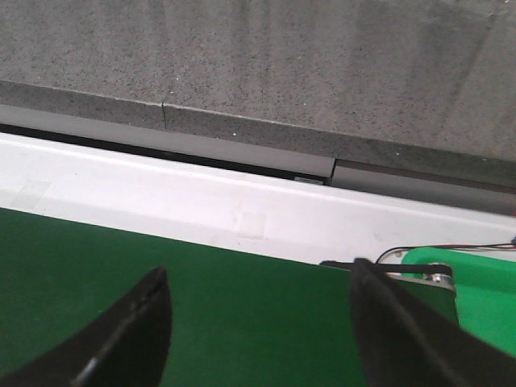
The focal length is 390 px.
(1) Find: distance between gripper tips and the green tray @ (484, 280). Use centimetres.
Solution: 37.8 cm
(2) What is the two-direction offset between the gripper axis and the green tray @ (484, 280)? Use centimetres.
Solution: 23.3 cm right / 16.5 cm down
